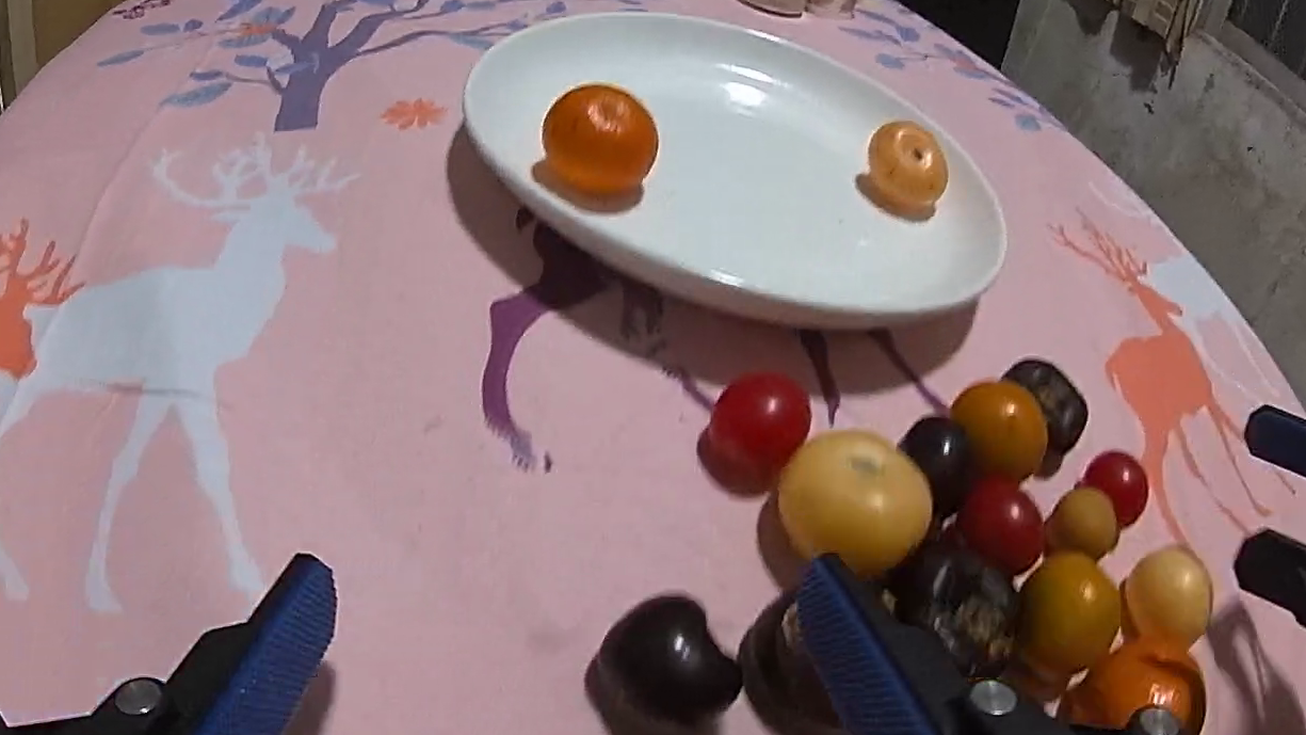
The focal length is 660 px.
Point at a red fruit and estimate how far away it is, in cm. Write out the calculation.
Location: (759, 425)
Opposite edges: (741, 470), (779, 375)
Apparent span = √((779 − 741)² + (470 − 375)²) = 102 px
Actual span ≈ 3.0 cm
Depth = focal length × actual span / apparent span = 660 × 3.0 / 102 = 19.4 cm
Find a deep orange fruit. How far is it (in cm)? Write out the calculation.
Location: (599, 139)
Opposite edges: (543, 122), (651, 170)
Apparent span = √((651 − 543)² + (170 − 122)²) = 118 px
Actual span ≈ 4.6 cm
Depth = focal length × actual span / apparent span = 660 × 4.6 / 118 = 25.7 cm
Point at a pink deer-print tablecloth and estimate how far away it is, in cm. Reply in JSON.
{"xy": [363, 489], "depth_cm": 17.5}
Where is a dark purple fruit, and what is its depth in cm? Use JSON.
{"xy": [666, 670], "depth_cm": 13.1}
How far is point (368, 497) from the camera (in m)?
0.174
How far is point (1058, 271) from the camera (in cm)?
29.0
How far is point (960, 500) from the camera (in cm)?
17.0
